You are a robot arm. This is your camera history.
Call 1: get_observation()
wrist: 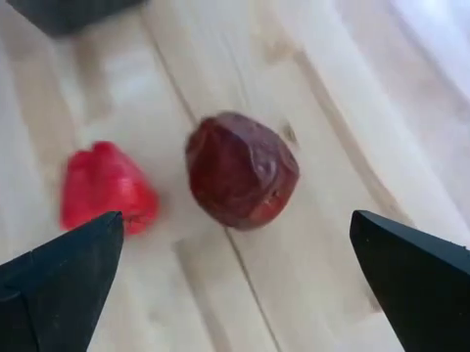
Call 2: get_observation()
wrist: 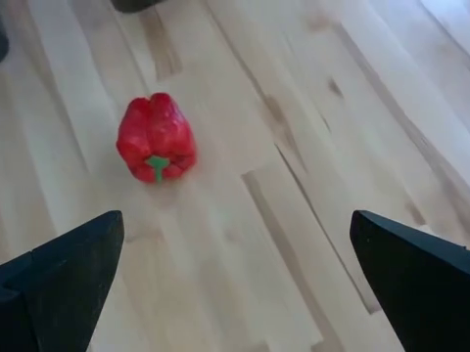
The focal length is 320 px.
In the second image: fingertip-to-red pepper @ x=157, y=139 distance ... 6.5 in
